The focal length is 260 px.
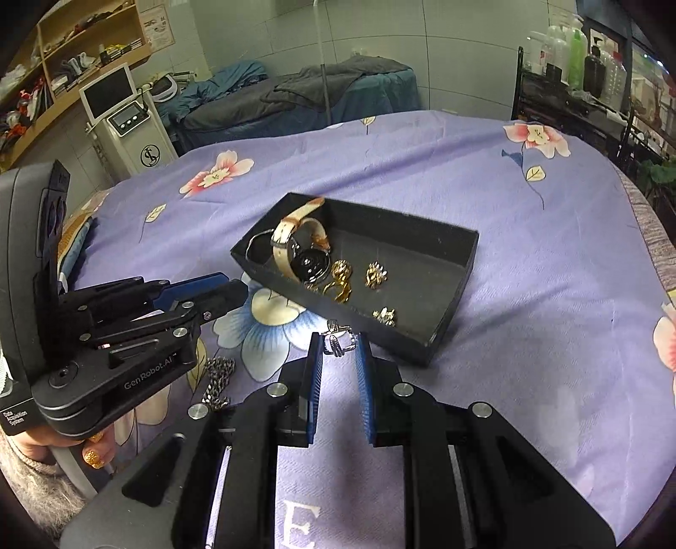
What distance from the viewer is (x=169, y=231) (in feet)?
1.105

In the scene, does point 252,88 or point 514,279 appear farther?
point 252,88

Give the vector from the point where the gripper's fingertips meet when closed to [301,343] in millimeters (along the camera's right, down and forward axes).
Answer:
(-29, 18, 69)

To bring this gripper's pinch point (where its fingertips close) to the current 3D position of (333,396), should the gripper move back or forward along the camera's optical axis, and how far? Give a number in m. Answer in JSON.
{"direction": "forward", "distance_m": 0.035}

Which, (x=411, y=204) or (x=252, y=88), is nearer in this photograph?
(x=411, y=204)

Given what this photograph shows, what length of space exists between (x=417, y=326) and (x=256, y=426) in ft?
0.473

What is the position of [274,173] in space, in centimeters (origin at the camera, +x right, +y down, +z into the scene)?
(-9.3, -14.7, 35.8)

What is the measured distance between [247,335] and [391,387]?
16.6 cm

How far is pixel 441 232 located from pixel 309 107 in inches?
32.45

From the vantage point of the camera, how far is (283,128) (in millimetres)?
894

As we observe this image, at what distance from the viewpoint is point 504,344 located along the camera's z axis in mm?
149

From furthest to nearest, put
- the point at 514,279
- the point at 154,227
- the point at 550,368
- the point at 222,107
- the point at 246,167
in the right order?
the point at 222,107, the point at 246,167, the point at 154,227, the point at 514,279, the point at 550,368

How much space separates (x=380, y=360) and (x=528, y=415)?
4.63 inches

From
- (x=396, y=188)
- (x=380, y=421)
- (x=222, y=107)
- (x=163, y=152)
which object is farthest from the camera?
(x=163, y=152)

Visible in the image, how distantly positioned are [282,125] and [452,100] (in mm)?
853

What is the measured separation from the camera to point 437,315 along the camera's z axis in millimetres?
181

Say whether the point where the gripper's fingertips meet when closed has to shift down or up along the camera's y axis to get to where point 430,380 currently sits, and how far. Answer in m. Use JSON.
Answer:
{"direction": "down", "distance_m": 0.034}

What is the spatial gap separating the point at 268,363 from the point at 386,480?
12.5cm

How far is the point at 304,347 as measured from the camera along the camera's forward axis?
194 millimetres

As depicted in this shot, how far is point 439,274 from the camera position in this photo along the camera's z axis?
0.202 metres

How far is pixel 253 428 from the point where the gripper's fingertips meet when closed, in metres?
0.074

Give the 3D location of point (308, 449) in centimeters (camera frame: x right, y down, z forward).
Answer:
(-1.9, 11.6, 14.1)

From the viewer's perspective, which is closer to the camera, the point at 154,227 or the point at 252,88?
the point at 154,227

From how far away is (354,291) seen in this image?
21.6 centimetres

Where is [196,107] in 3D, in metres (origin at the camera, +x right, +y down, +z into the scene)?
(-0.978, -1.148, 1.333)

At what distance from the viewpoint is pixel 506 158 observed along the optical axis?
0.278 meters

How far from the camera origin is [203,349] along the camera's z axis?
21.6 centimetres
